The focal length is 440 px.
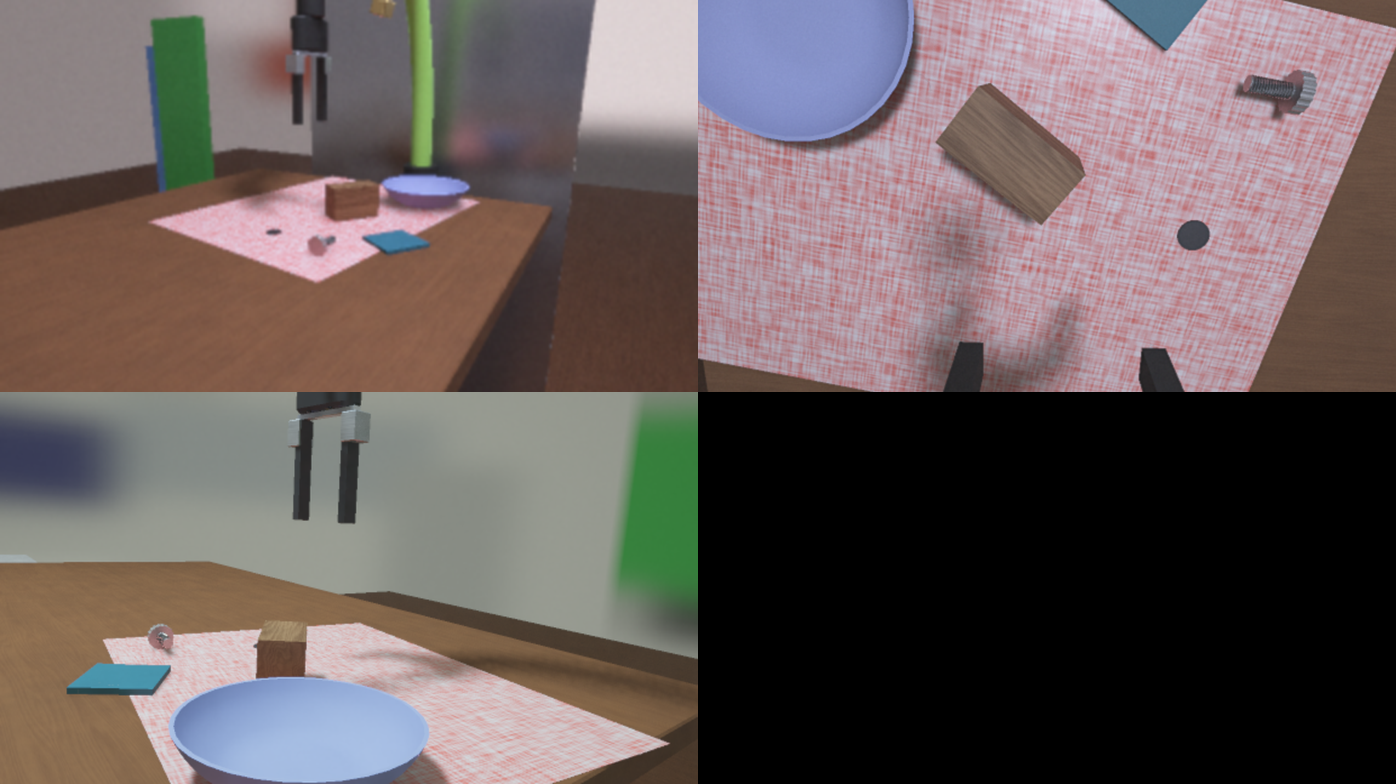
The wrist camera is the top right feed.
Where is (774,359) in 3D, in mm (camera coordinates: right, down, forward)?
(-233, 140, 373)

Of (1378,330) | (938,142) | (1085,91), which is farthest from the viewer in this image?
(1378,330)

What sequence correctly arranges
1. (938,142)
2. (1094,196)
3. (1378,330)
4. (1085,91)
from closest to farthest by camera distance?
1. (938,142)
2. (1085,91)
3. (1094,196)
4. (1378,330)

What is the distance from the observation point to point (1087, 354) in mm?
370

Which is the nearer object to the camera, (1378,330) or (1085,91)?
(1085,91)

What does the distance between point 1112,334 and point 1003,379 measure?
0.10 metres

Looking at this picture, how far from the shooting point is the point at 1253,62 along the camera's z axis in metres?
0.30

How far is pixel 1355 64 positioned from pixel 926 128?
0.994 ft

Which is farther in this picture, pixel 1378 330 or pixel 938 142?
pixel 1378 330

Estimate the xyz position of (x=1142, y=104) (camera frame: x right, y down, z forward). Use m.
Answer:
(0.068, -0.065, 0.313)

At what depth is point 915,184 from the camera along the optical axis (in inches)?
12.97

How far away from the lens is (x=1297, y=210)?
1.098 feet

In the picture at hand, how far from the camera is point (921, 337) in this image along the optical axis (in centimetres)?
36.6

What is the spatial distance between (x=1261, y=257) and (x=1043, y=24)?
0.24 metres

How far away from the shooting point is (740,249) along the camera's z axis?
345 mm

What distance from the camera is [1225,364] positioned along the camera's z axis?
1.223ft

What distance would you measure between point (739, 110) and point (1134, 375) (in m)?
0.36

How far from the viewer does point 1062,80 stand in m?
0.31

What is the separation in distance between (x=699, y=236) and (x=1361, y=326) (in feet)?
1.75

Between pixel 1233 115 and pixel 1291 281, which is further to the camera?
pixel 1291 281

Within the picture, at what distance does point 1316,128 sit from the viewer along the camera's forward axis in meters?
0.32

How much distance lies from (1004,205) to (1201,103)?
0.528 ft

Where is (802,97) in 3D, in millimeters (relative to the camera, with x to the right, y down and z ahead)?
(-168, -68, 301)
